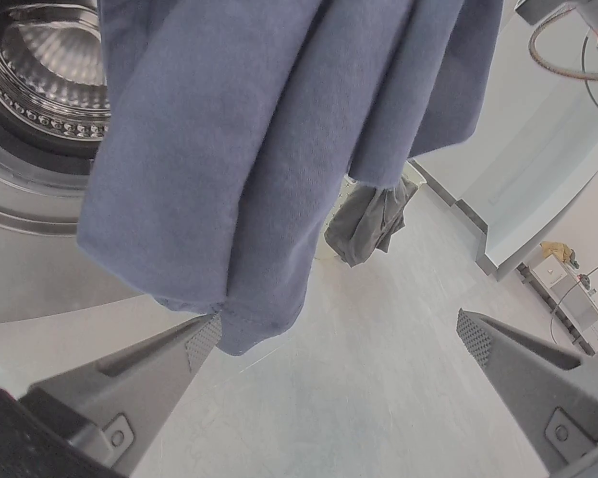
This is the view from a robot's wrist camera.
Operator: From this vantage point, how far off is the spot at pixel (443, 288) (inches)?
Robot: 42 inches or so.
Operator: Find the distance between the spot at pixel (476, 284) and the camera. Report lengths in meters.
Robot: Somewhere near 1.27 meters.
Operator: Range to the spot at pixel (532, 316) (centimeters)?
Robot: About 138 centimeters.
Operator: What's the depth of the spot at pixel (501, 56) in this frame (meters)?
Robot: Depth: 1.35 meters.
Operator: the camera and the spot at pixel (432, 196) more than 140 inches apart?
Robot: no
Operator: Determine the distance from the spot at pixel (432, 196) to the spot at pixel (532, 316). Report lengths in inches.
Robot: Around 52 inches, point to point.
